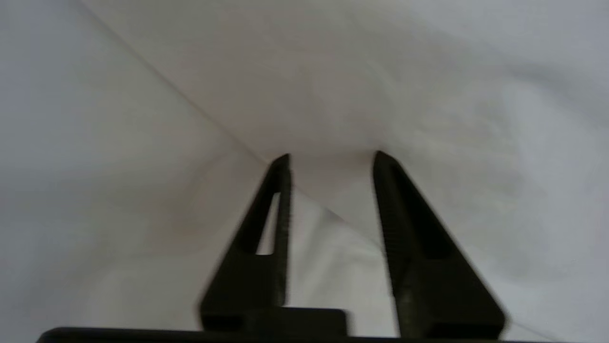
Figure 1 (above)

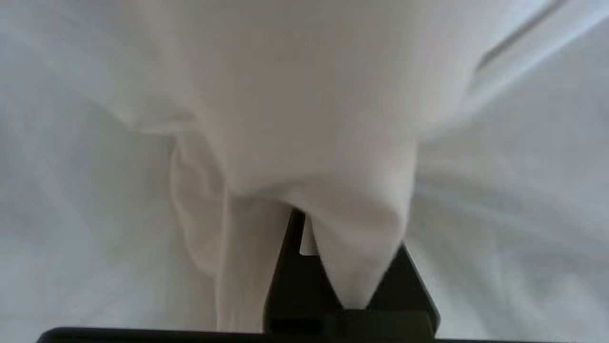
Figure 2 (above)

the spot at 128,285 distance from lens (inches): 4.7
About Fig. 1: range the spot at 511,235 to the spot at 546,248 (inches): 0.9
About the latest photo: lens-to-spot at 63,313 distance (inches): 4.2
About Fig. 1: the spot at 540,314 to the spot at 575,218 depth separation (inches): 1.2
